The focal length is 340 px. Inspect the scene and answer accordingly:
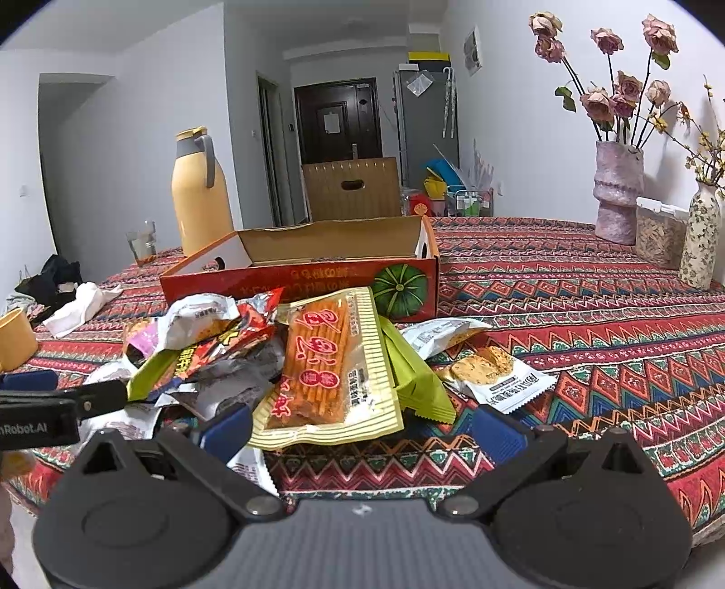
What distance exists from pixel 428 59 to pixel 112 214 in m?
3.548

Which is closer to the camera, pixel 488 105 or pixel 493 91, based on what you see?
pixel 493 91

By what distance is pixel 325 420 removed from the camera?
195mm

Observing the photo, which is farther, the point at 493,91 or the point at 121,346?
the point at 493,91

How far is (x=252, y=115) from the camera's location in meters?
2.791

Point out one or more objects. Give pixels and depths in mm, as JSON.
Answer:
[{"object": "orange stick-snack pack", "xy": [324, 367], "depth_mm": 223}]

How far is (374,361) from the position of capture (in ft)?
0.718

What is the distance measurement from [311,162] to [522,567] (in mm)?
5161

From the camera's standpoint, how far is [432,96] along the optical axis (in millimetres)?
2527

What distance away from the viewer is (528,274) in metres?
0.445

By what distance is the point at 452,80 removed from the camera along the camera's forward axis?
2.408 metres

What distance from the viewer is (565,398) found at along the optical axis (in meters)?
0.220

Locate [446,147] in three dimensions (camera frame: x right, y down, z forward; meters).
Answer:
(0.767, -1.677, 2.765)

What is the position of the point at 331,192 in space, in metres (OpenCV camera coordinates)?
(-0.128, -0.532, 1.260)

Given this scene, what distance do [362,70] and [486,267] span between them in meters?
4.783

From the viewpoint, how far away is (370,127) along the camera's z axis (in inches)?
166.28

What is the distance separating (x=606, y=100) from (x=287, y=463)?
0.730 m
